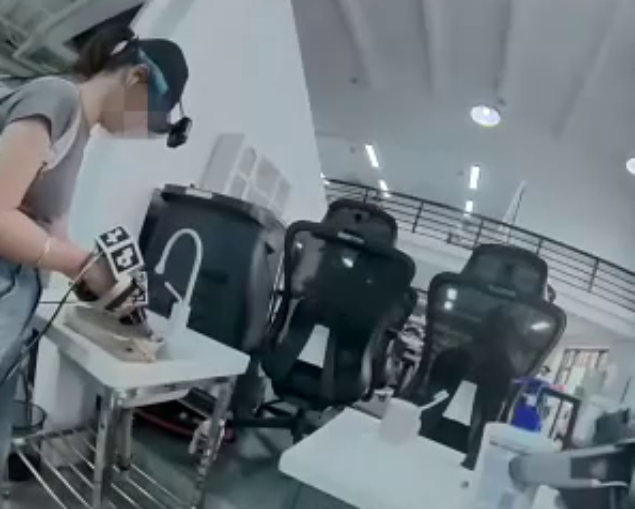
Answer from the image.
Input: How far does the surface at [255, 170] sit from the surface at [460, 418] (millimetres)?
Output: roughly 2679 millimetres
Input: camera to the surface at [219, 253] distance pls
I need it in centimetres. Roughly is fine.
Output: roughly 133 centimetres
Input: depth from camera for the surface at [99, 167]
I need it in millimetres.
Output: roughly 1185 millimetres
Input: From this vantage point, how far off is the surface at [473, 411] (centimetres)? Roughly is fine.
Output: roughly 98 centimetres
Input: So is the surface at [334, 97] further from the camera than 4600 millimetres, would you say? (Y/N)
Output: Y
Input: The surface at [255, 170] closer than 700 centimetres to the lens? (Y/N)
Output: Y
